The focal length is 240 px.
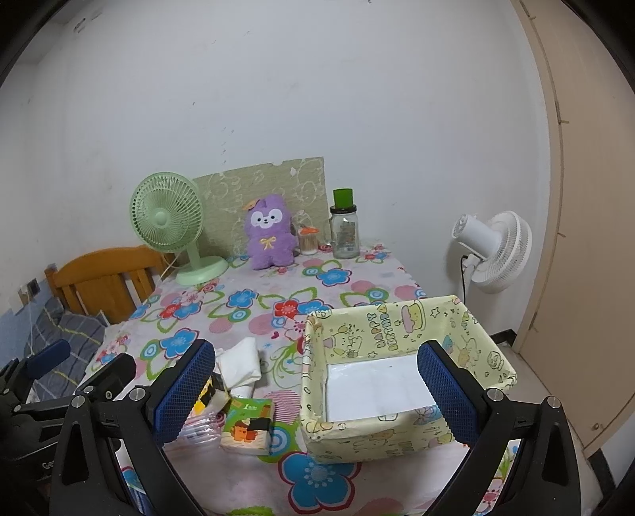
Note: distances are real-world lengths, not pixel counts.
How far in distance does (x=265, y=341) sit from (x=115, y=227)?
809 millimetres

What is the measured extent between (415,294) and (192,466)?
0.481m

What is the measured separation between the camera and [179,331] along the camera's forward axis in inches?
17.14

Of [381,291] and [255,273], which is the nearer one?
[381,291]

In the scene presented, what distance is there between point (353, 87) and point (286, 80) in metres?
0.206

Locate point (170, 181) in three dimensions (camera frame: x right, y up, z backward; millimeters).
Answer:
(-346, 216, -480)

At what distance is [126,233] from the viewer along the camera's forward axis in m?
0.717

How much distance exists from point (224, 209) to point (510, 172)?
3.618ft

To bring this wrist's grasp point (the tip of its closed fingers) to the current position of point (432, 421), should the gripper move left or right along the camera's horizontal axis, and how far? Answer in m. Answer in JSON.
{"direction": "right", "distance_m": 0.090}

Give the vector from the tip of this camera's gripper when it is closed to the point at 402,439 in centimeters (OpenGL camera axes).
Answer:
(7.1, -10.3, -3.2)

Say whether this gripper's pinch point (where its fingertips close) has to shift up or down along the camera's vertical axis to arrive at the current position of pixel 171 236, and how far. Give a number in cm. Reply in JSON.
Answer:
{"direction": "up", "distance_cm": 12.5}

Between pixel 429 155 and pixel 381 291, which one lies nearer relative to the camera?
pixel 381 291

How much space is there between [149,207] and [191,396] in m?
0.578

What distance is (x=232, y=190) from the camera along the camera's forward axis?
70.7 centimetres

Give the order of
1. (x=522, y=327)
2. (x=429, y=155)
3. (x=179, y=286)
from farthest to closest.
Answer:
(x=522, y=327), (x=429, y=155), (x=179, y=286)

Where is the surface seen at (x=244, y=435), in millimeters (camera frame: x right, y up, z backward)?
(-77, -177, -215)

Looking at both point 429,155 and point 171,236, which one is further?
point 429,155

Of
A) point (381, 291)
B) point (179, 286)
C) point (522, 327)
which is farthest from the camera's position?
point (522, 327)

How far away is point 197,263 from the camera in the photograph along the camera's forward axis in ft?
2.200

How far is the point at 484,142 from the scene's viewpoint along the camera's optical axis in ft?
2.135

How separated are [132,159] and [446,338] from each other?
1003 mm

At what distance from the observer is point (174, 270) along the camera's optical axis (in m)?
0.747

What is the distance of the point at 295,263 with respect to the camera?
68.0 cm

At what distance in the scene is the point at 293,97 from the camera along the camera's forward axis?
595 mm

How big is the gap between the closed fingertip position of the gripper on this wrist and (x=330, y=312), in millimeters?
156

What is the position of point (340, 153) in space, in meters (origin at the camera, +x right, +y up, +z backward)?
(0.075, 0.359, -0.678)

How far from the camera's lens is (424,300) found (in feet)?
0.922
